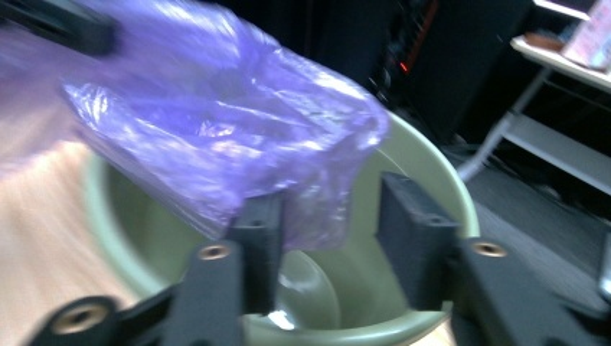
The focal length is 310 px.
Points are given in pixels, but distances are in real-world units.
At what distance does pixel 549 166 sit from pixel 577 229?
364 millimetres

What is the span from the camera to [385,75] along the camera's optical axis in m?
1.829

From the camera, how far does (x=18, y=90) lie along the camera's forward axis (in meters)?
0.182

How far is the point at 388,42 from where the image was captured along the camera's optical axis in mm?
1694

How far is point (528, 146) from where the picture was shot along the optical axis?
5.246 ft

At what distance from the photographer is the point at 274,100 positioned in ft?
0.462

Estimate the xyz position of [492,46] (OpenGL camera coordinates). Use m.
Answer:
(0.822, 0.556, -1.358)

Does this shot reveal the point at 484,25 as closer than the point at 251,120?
No

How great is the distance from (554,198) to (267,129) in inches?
84.88

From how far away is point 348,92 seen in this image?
0.460 ft

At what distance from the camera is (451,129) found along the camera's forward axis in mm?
1616

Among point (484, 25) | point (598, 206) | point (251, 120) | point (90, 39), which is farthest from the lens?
point (598, 206)

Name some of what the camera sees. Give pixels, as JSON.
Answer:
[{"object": "film", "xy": [238, 136]}]

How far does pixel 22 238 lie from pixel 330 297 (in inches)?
12.49

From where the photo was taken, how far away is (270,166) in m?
0.104

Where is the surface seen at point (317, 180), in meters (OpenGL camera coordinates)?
(0.005, -0.002, -0.113)

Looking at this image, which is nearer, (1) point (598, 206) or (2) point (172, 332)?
(2) point (172, 332)

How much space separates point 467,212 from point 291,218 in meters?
0.120
